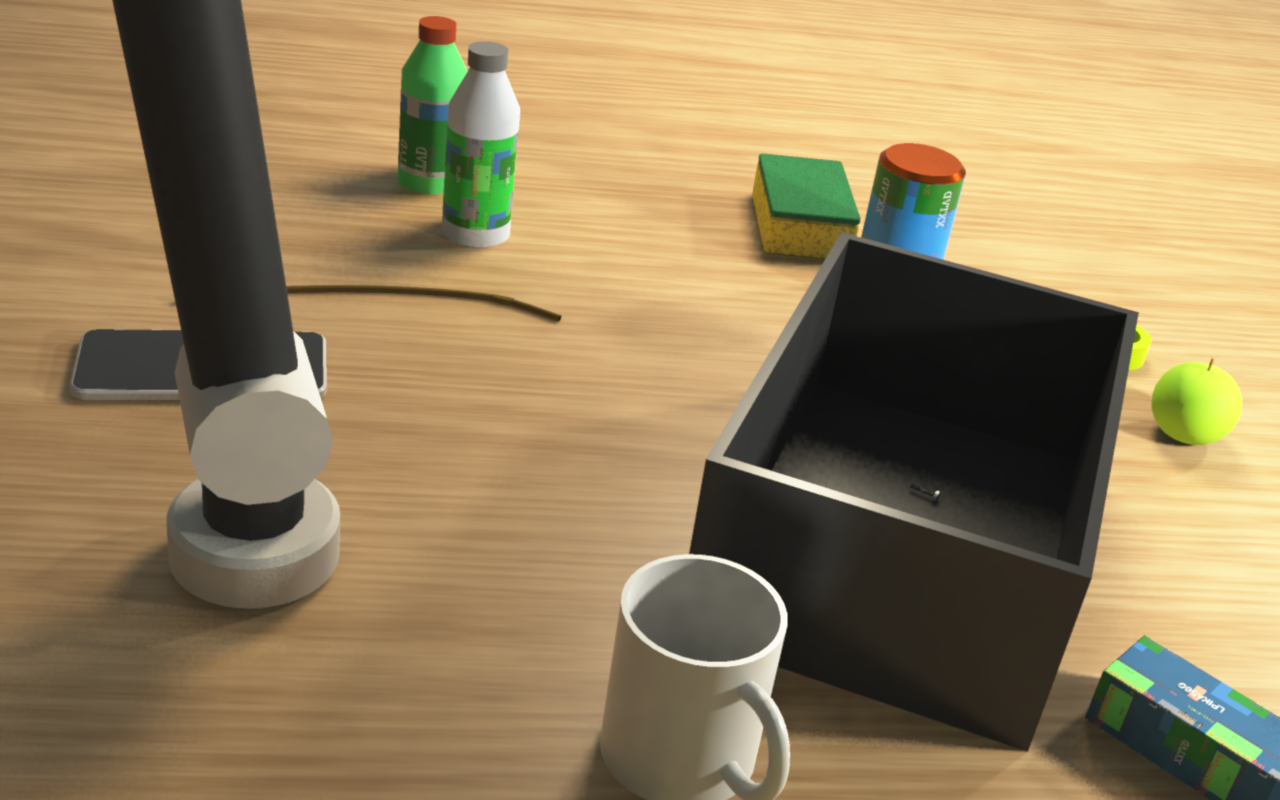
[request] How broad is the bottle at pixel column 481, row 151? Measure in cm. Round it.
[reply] about 5 cm
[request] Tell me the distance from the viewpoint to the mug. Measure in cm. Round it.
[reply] about 71 cm
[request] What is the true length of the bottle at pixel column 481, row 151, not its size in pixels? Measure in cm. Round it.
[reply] about 16 cm
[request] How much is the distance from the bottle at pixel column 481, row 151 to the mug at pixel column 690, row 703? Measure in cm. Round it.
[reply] about 58 cm
